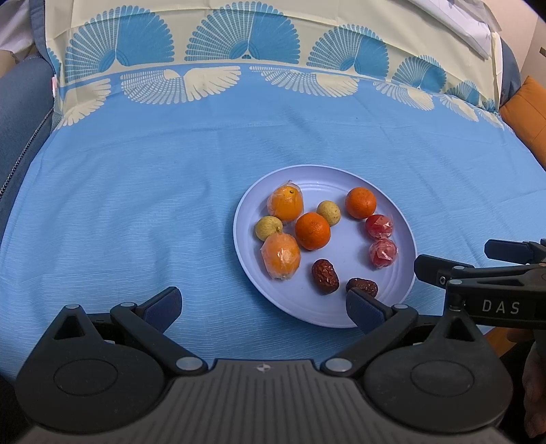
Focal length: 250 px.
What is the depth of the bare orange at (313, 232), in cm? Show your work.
Real span: about 3.7 cm
Opposite edges: (303, 214), (321, 247)
Span in the image = sqrt((321 - 303)^2 + (247 - 214)^2) = 38 px
Distance from the camera = focal length * real span / span in the image = 250 * 3.7 / 38 = 24.3 cm
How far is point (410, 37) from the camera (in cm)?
52.0
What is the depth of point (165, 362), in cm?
5.9
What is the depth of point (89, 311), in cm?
19.3
